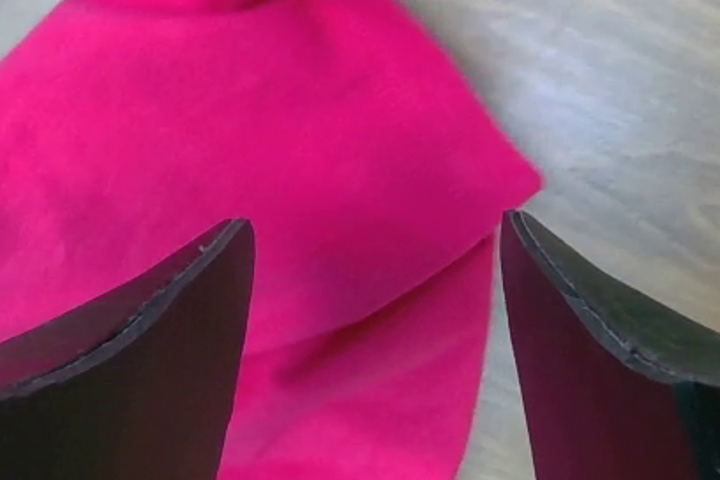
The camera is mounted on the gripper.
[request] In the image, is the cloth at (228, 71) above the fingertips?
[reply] yes
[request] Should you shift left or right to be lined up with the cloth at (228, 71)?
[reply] left
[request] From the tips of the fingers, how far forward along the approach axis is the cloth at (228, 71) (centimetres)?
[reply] 5.9 centimeters
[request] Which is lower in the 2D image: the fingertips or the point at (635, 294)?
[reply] the point at (635, 294)
